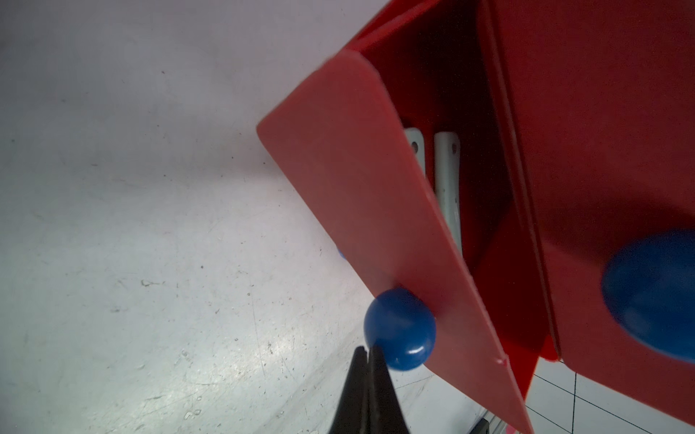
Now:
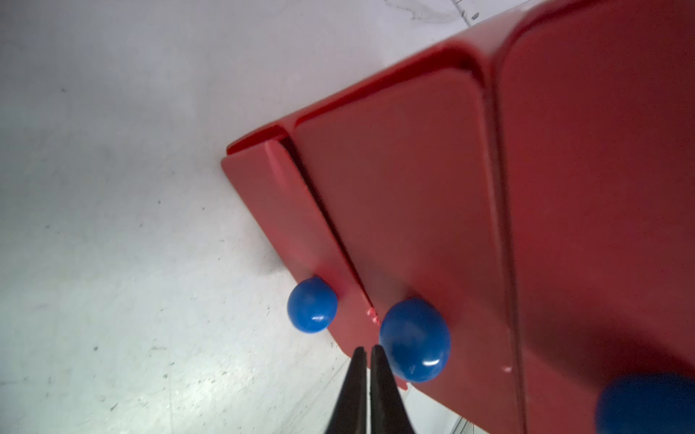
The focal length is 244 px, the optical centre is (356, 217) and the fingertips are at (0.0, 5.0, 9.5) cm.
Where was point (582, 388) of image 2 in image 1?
[594, 263]
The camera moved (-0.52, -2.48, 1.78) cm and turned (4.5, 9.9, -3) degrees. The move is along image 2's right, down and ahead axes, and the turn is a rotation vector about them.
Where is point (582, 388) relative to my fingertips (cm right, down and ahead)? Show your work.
Same point in image 1: (594, 263)
Lens distortion: small
Corrected for the turn = (594, 263) rotated by (-4.5, -9.9, 3) degrees = (524, 286)
Parallax in y = 286 − 388 = -102 px
Pixels from centre = 286 − 217 = 69 px
Depth = (focal length × move down − pixels from centre × move ahead) ÷ parallax = (244 × (-2.48) − 69 × 1.78) ÷ (-102) = (-605.12 − 122.82) ÷ (-102) = -727.94 ÷ (-102) = 7.1 cm
Right of the camera ≈ 6.6 cm
Down from the camera ≈ 4.7 cm
Offset = (right, down, depth) − fingertips = (6.6, 4.7, 7.1) − (0.0, 5.0, 9.5) = (6.6, -0.3, -2.4) cm
Between the fingers? no
